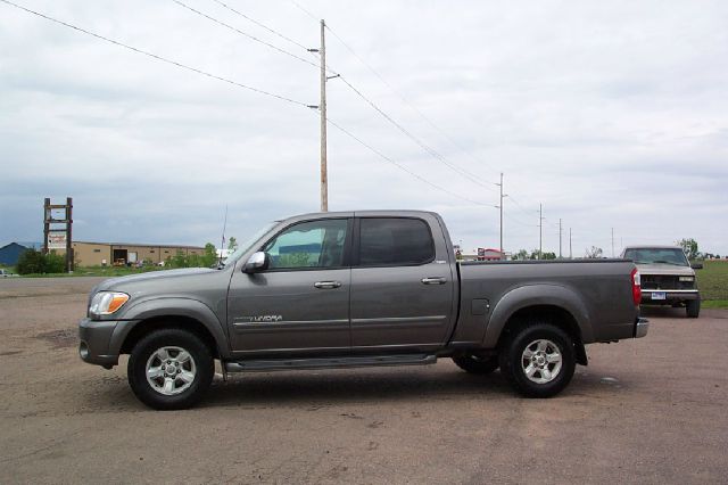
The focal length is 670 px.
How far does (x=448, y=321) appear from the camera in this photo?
6.86 m

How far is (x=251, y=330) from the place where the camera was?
6578 millimetres

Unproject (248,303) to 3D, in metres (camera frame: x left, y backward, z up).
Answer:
(1.14, -6.58, -0.60)

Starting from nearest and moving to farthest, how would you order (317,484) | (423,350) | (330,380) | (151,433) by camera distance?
(317,484) → (151,433) → (423,350) → (330,380)

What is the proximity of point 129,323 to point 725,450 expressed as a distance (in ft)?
17.3

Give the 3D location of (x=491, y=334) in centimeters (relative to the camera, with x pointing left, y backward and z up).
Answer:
(-132, -691, -95)

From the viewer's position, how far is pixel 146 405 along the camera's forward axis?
6633 millimetres

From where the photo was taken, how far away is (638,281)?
284 inches

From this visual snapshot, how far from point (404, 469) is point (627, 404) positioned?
9.93 ft

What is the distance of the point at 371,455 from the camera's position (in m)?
5.07

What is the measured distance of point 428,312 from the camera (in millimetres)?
6812

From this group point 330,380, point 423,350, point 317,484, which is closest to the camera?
point 317,484

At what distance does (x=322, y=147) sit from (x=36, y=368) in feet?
58.5

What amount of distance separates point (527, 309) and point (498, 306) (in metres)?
0.42

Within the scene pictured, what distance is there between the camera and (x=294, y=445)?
5.37m

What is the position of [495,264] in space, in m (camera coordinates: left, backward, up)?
(-1.39, -7.08, -0.23)

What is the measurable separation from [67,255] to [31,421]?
167 ft

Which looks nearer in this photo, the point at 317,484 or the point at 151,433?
the point at 317,484

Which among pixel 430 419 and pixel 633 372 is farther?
pixel 633 372

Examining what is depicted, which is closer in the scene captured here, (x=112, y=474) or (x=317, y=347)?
(x=112, y=474)

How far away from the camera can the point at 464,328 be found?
691 cm

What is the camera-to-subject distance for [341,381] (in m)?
8.08

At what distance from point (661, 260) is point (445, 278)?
459 inches
